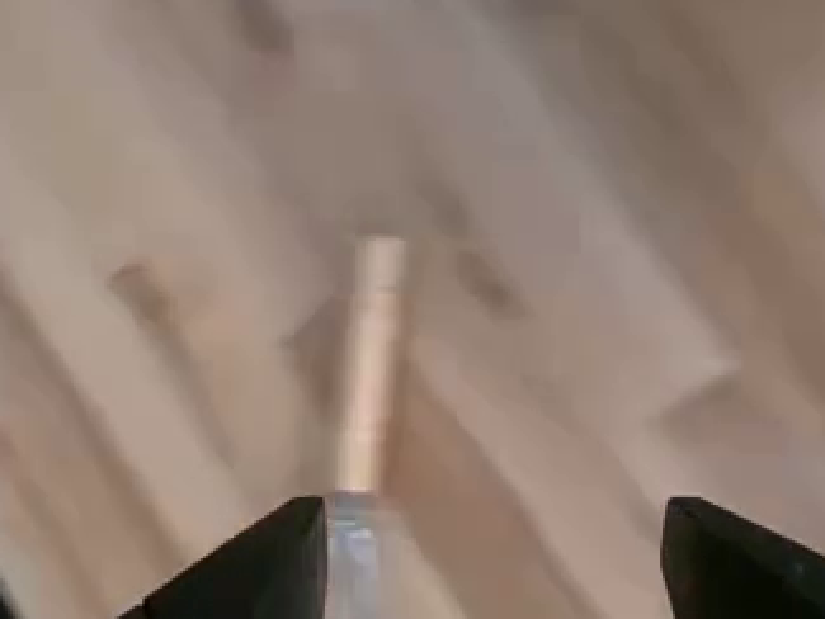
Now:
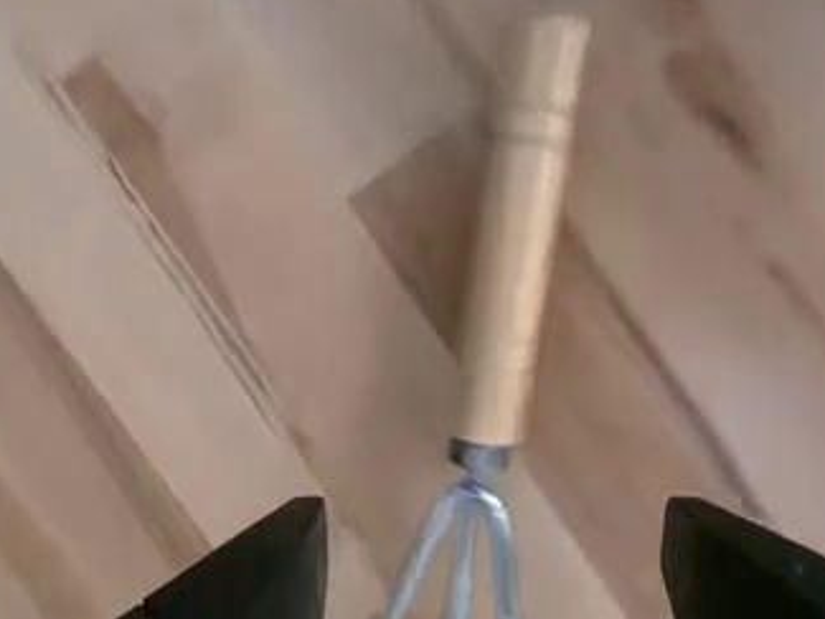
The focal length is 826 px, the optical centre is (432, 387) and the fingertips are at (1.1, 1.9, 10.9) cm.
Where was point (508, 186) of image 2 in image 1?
[361, 333]
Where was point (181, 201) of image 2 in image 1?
[182, 347]
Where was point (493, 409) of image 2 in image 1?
[357, 469]
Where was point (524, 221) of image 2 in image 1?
[372, 354]
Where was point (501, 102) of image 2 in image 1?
[356, 286]
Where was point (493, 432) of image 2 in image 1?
[358, 484]
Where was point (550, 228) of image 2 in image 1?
[390, 358]
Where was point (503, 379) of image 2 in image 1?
[364, 450]
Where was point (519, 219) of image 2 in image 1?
[369, 352]
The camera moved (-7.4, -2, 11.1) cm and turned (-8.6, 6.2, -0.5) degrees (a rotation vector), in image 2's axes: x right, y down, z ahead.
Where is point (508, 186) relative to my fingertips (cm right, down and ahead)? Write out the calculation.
Match in image 1: (361, 333)
Lens distortion: small
With the camera's turn undone = (361, 333) rotated by (8.6, -6.2, 0.5) degrees = (268, 203)
Parallax in x = 268 − 508 = -240 px
Pixels from centre = 268 − 432 = -164 px
Depth = (focal length × move right − pixels from centre × move ahead) / parallax = (826 × (-7.4) − (-164) × 11.1) / (-240) = (-6112.4 − (-1820.4)) / (-240) = -4292 / (-240) = 17.9 cm
Right of the camera = (x − centre x) × depth / focal length = (508 − 432) × 17.9 / 826 = 1.6 cm
Down from the camera = (y − centre y) × depth / focal length = (186 − 387) × 17.9 / 826 = -4.4 cm
Offset = (right, down, depth) − fingertips = (1.6, -4.4, 17.9) − (1.1, 1.9, 10.9) = (0.5, -6.3, 7.0) cm
Would the fingertips close on that exact spot? no
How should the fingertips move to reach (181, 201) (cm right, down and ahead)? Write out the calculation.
Match in image 1: (182, 347)
Lens distortion: small
With the camera's turn undone = (182, 347) rotated by (8.6, -6.2, 0.5) degrees = (75, 214)
Parallax in x = 75 − 181 = -106 px
Pixels from centre = 75 − 432 = -357 px
Depth = (focal length × move right − pixels from centre × move ahead) / parallax = (826 × (-7.4) − (-357) × 11.1) / (-106) = (-6112.4 − (-3962.7)) / (-106) = -2149.7 / (-106) = 20.3 cm
Right of the camera = (x − centre x) × depth / focal length = (181 − 432) × 20.3 / 826 = -6.2 cm
Down from the camera = (y − centre y) × depth / focal length = (201 − 387) × 20.3 / 826 = -4.6 cm
Offset = (right, down, depth) − fingertips = (-6.2, -4.6, 20.3) − (1.1, 1.9, 10.9) = (-7.3, -6.5, 9.4) cm
Would the fingertips close on that exact spot? no
